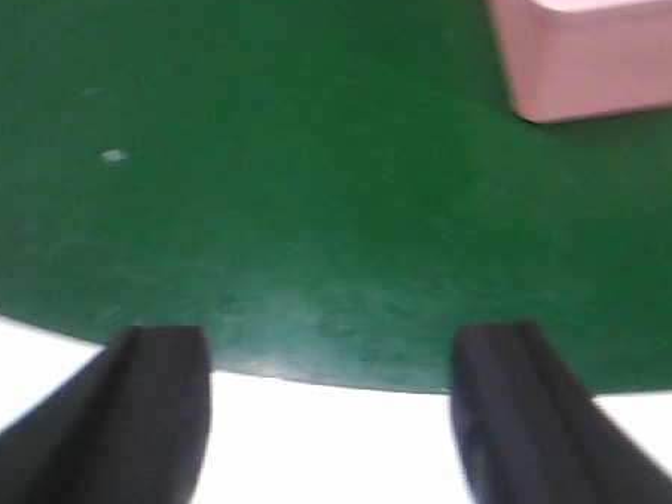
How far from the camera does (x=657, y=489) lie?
0.076m

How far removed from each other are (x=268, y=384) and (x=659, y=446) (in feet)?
0.519

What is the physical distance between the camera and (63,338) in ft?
1.142

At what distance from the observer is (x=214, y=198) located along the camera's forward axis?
37.3cm

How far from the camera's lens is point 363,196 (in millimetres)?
366

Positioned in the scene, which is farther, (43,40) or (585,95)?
(43,40)

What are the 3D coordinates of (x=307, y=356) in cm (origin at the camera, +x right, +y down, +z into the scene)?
(-1.3, 4.6, 33.5)

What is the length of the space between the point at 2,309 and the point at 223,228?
0.112 meters

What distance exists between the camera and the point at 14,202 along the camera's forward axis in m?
0.382

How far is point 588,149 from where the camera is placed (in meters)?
0.365

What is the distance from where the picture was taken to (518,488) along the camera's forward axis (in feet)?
0.258

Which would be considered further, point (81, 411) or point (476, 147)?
point (476, 147)

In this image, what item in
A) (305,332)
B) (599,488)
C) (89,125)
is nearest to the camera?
(599,488)

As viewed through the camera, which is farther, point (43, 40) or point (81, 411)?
point (43, 40)

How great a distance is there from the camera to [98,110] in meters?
0.404

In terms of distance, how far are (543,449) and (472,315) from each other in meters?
0.257

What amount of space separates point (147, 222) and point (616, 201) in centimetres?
22.9

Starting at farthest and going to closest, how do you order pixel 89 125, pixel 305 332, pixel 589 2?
pixel 89 125 > pixel 305 332 > pixel 589 2

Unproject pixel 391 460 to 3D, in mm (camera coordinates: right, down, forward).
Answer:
(21, 78, 289)

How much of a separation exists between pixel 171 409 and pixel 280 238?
0.888 feet

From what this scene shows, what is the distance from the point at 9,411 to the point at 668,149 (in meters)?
0.322

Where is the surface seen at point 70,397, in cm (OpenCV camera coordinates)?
(-3.1, 1.7, 8.9)

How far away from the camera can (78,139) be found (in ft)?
1.301
